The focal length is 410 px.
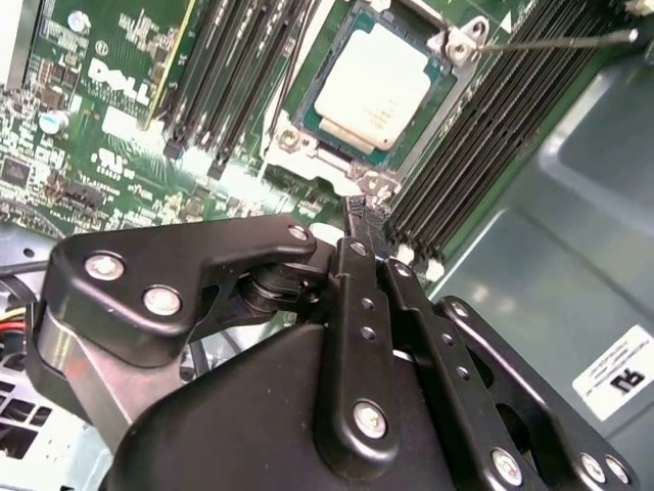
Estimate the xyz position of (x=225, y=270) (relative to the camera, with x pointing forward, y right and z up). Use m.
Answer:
(0.094, -0.023, -0.006)

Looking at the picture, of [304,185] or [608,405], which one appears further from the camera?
[304,185]

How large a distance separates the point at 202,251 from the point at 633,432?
136mm

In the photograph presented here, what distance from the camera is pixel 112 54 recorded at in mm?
172

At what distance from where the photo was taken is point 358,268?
117 mm

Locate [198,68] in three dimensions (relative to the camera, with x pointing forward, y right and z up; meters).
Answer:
(0.174, -0.055, 0.075)

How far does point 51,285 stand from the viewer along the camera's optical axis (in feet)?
0.23

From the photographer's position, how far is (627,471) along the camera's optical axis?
0.09m

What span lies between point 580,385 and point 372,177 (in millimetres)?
122

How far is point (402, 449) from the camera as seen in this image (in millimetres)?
70

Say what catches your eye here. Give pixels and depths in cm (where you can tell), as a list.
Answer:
- thin wire locking lever (553, 44)
- cpu cover (298, 146): 19.2 cm

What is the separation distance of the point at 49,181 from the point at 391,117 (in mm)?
166

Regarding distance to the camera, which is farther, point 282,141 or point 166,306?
point 282,141

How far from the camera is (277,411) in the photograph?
0.07 m

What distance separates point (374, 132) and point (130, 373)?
0.15 m

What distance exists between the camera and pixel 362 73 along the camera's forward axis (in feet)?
0.57

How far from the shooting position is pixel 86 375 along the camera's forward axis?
6.8 centimetres

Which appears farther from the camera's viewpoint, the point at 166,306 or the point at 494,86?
the point at 494,86
